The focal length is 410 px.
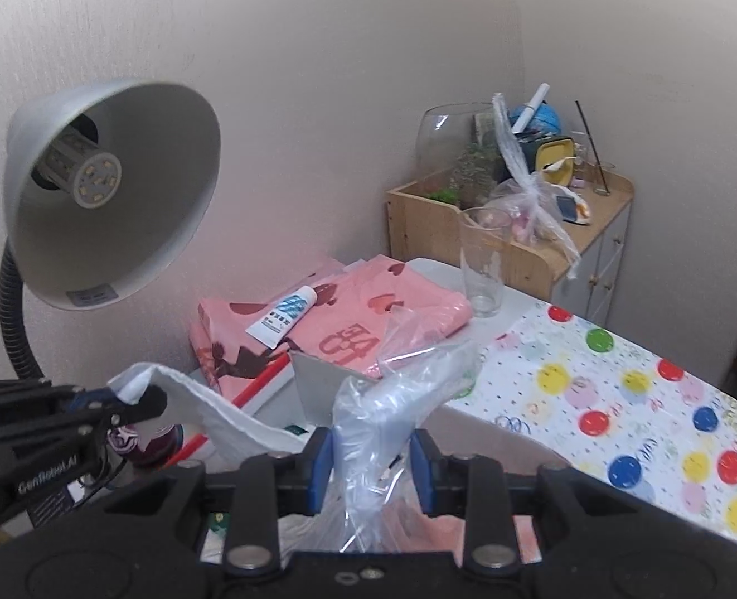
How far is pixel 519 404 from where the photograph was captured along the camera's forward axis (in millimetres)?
455

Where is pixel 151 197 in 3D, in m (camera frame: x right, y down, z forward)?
(-0.142, -0.070, 0.243)

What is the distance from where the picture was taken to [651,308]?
41.01 inches

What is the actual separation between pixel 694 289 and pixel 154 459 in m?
1.283

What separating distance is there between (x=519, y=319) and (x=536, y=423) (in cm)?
19.3

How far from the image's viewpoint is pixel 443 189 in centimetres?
78.3

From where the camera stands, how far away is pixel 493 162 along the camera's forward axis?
0.769 meters

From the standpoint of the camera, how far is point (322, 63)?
1.970ft

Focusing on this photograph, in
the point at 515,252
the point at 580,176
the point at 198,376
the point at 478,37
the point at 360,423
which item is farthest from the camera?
the point at 580,176

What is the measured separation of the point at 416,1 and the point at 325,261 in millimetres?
562

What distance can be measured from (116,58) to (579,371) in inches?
28.17

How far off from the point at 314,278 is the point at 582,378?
470 millimetres

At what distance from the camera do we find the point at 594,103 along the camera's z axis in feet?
3.001

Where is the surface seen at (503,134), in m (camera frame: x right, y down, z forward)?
(0.253, -0.318, 0.718)

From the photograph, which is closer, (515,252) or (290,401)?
(290,401)

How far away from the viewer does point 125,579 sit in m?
0.041

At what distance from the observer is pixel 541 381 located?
0.478m

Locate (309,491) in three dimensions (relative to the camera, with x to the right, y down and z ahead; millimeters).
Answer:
(-14, 45, 91)

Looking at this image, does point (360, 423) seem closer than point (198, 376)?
Yes

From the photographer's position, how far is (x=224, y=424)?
0.651 feet

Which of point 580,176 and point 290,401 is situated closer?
point 290,401

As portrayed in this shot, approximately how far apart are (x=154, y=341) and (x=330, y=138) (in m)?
0.432

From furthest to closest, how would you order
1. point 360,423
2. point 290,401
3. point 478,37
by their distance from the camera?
point 478,37 > point 290,401 > point 360,423
